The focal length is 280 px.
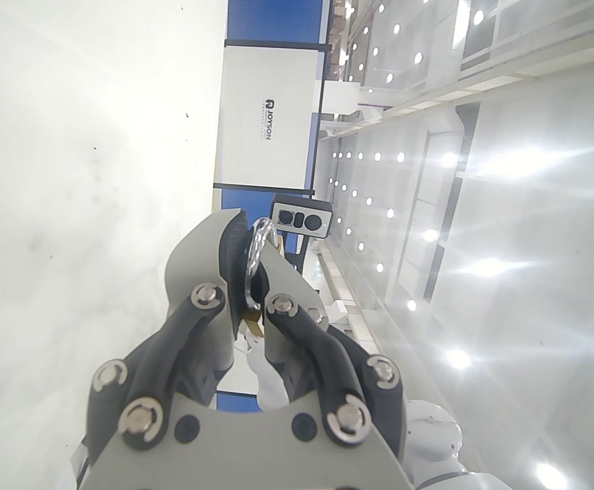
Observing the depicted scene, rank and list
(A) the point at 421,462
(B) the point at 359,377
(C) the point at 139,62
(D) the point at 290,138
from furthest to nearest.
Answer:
(D) the point at 290,138
(A) the point at 421,462
(C) the point at 139,62
(B) the point at 359,377

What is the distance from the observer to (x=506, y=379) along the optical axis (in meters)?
4.021

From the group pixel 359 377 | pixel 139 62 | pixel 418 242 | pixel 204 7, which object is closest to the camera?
pixel 359 377

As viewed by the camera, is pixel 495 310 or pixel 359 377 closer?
pixel 359 377

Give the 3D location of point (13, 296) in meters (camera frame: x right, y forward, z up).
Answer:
(-0.164, 0.135, -0.031)

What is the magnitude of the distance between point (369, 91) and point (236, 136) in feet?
14.030

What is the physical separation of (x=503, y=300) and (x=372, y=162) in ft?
13.053

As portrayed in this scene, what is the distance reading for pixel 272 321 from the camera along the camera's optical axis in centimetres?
9.1

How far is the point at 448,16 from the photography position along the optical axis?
14.298ft

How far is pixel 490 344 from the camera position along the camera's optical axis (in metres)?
4.232

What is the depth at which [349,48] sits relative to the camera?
6.218m

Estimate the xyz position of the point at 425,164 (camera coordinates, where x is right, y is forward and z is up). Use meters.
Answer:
(2.335, 5.373, 1.474)

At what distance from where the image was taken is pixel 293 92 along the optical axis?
8.385ft

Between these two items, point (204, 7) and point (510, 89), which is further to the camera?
point (510, 89)

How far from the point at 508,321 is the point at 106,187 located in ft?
16.205

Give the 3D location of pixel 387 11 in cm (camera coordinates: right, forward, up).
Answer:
(190.4, 573.4, 484.4)

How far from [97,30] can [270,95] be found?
2.696m

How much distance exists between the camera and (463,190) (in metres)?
4.640

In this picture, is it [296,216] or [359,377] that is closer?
[359,377]

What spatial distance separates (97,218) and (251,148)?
2.690 meters

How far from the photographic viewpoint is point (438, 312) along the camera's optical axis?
197.87 inches

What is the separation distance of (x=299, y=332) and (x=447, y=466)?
567mm

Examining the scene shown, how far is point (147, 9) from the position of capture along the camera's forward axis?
9.38 inches
